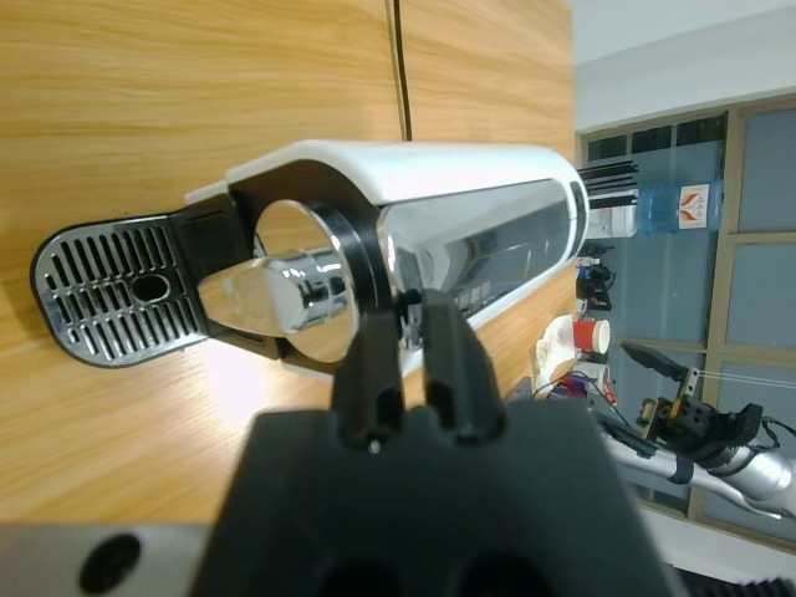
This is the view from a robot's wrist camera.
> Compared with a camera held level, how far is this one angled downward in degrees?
42°
